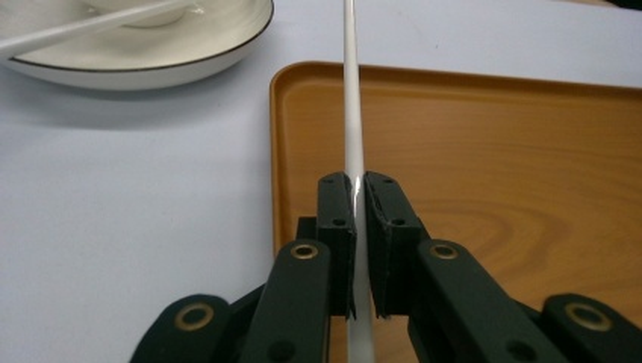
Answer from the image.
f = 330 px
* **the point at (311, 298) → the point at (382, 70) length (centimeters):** 20.1
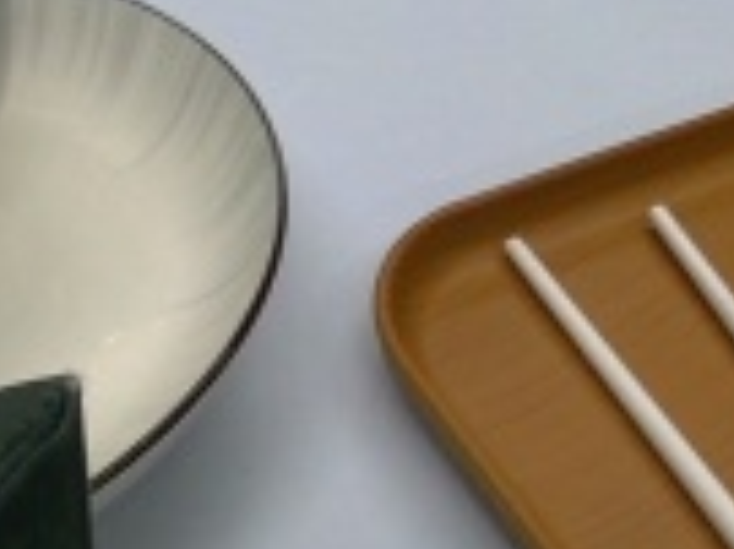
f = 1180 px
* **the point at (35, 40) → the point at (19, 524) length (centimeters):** 20.3
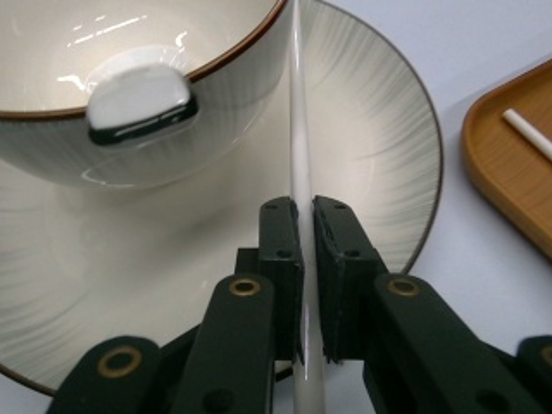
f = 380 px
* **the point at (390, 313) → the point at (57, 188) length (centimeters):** 13.8
